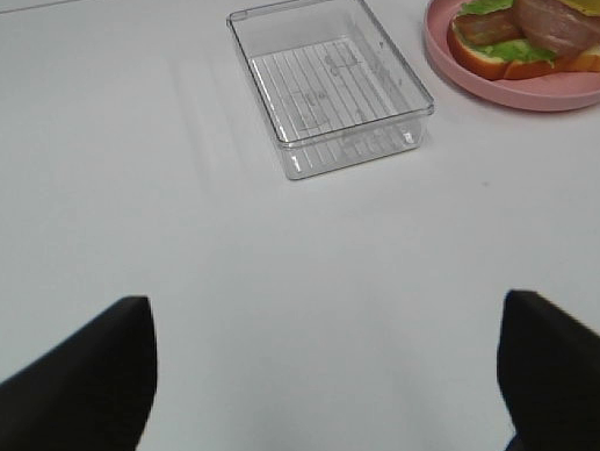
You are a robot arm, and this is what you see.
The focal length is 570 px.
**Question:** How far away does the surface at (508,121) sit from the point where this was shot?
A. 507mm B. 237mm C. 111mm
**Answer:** A

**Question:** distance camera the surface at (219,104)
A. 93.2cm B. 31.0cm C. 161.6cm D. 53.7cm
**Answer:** D

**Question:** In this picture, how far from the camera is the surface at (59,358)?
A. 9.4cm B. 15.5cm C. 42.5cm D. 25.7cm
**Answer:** A

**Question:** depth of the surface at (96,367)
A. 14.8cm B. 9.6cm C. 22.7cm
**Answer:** B

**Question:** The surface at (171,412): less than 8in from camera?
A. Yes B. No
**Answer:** B

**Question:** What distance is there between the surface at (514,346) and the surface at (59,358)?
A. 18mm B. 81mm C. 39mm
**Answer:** B

